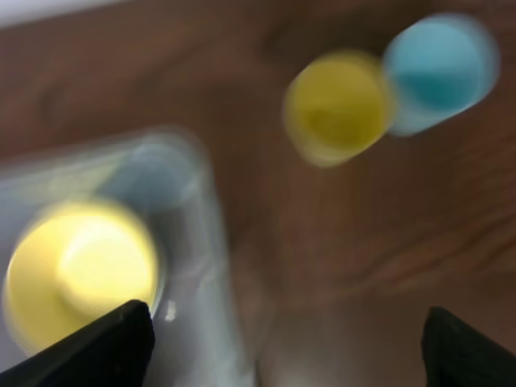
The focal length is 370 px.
1. Suppose the cup gets bumped leftward in the photo. Does that move it toward the centre?
yes
2. If this photo were flipped vertically, would the cup appear on the left or right side of the gripper?
right
3. Which side of the image, left or right, is nearer to the yellow bowl at (84, 260)?
left
4. Would pulling the yellow bowl at (84, 260) to the left bring it closer to the centre of the photo?
no
